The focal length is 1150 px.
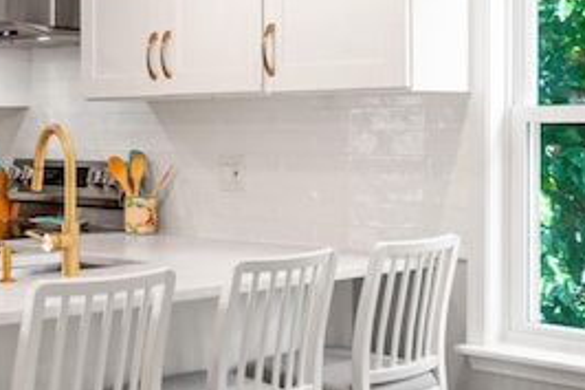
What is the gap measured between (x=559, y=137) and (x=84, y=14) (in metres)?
1.80

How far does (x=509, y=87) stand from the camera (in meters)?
3.55

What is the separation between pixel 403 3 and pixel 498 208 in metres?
0.69

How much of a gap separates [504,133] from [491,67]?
0.67 ft

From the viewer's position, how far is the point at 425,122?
367cm

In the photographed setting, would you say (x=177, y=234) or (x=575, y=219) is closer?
(x=575, y=219)

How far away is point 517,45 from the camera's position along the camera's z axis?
11.7 ft

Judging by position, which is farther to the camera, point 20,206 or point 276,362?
point 20,206

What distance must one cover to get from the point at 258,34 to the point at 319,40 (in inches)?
10.1

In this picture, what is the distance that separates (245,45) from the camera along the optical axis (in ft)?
12.3

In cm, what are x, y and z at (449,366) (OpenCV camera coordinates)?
(47, 52, 366)

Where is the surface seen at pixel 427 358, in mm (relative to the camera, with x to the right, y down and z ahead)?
(378, 461, 3383)

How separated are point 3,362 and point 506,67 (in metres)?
1.74

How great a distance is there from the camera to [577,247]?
3.50m

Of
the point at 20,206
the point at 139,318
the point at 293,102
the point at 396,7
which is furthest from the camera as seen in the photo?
the point at 20,206

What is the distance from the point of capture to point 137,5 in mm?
4072

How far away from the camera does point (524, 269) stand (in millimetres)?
3568

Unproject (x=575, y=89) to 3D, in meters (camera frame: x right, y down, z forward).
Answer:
(0.82, -0.31, 3.48)

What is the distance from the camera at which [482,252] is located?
3545 millimetres

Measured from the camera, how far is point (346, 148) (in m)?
3.87

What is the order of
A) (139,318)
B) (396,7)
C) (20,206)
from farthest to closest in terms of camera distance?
(20,206) > (396,7) > (139,318)

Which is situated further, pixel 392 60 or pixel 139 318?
pixel 392 60

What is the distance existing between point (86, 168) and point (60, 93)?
443mm
